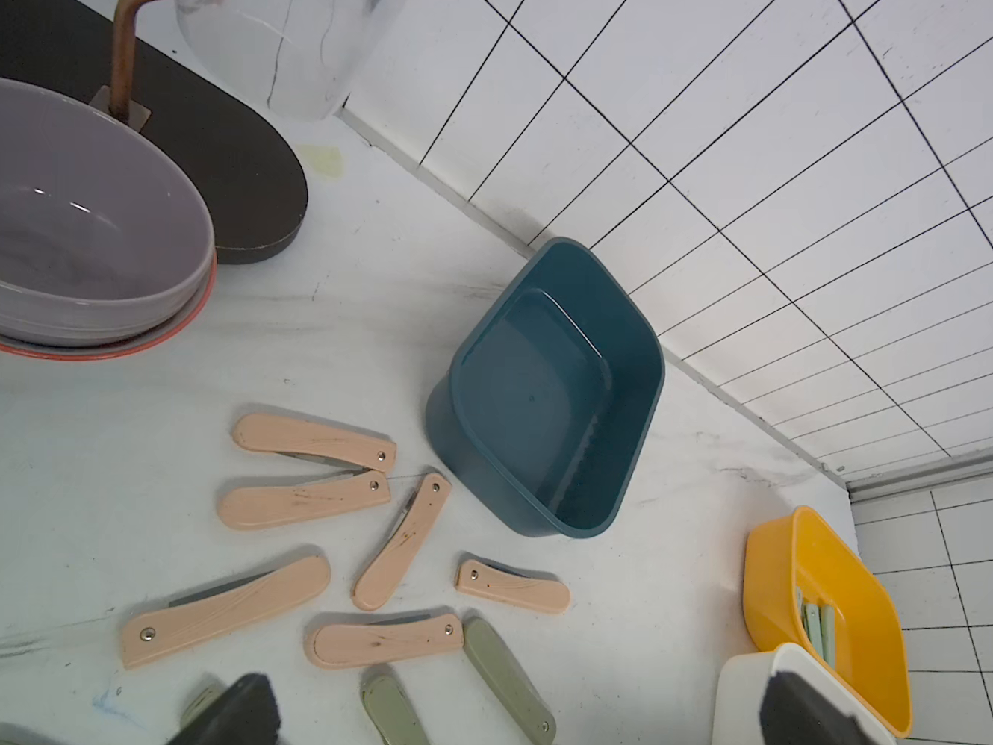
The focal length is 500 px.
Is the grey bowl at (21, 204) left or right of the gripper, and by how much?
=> 22.5 centimetres left
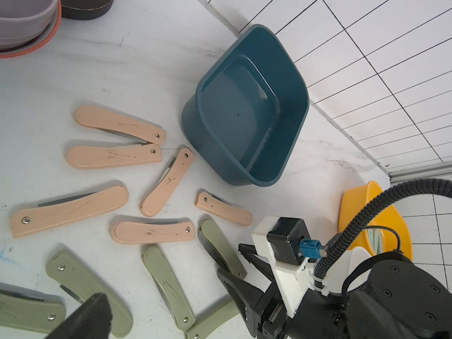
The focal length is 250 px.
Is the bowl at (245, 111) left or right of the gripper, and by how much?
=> 4.0 centimetres right
